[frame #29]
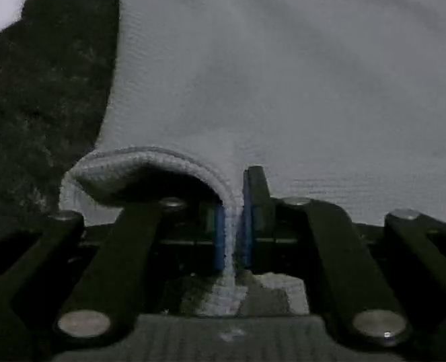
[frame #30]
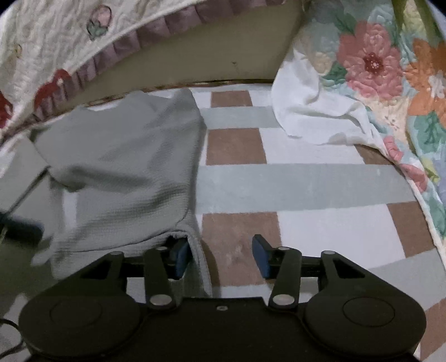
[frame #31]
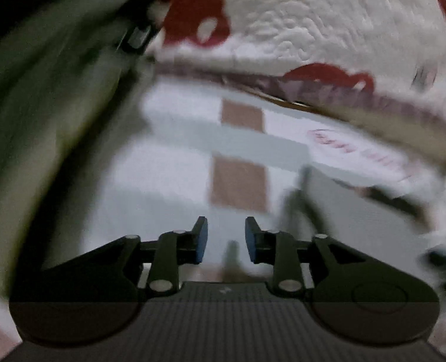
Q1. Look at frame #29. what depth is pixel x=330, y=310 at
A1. Around 7 cm.

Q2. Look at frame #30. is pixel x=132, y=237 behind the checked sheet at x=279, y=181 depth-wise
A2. No.

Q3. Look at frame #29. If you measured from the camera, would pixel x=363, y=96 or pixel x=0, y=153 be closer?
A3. Pixel x=0, y=153.

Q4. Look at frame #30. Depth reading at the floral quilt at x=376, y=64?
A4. Around 25 cm.

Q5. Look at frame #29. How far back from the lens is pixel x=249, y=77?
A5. Around 24 cm.

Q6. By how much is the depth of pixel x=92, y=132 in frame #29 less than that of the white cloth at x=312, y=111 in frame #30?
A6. 8 cm.

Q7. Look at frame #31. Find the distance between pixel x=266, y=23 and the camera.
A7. Around 28 cm.

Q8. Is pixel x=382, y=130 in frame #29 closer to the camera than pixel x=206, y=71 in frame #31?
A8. Yes.

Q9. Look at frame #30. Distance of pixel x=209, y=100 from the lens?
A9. Around 33 cm.

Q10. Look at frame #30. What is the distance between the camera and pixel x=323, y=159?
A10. Around 23 cm.

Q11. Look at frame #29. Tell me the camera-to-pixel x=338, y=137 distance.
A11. Around 25 cm.

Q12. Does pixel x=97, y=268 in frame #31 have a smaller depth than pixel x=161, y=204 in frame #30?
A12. Yes.

